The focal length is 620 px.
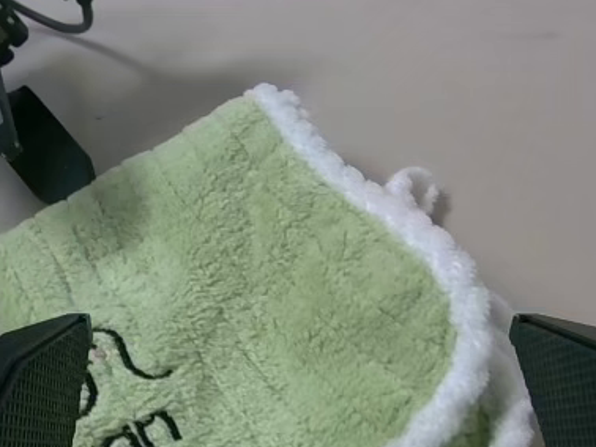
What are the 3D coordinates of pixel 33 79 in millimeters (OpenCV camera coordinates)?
(-139, -76, 318)

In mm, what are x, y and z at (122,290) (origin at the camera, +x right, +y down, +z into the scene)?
(-55, 21, 189)

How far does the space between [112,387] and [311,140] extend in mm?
103

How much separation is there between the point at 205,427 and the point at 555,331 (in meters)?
0.093

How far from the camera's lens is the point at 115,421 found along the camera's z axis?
150mm

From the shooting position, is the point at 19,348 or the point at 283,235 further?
the point at 283,235

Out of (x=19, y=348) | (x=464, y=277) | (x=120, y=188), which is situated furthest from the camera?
(x=120, y=188)

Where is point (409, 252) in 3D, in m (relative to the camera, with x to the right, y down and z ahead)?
(0.029, 0.008, 0.168)

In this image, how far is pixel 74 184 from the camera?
9.48 inches

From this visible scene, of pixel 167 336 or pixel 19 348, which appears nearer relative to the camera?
pixel 19 348

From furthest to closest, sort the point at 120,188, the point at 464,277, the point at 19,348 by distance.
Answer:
1. the point at 120,188
2. the point at 464,277
3. the point at 19,348

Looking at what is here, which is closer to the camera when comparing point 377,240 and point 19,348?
point 19,348

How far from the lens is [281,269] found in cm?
18.6

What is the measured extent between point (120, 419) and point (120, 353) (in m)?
0.022

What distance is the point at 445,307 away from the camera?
0.501 feet

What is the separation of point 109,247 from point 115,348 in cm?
4.6

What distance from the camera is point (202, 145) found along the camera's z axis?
0.732ft

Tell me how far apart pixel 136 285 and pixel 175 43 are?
18.7cm

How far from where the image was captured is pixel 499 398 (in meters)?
0.151

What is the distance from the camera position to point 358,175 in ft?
0.647

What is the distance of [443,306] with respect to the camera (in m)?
0.153

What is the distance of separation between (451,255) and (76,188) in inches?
5.89

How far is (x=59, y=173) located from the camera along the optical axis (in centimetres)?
24.4
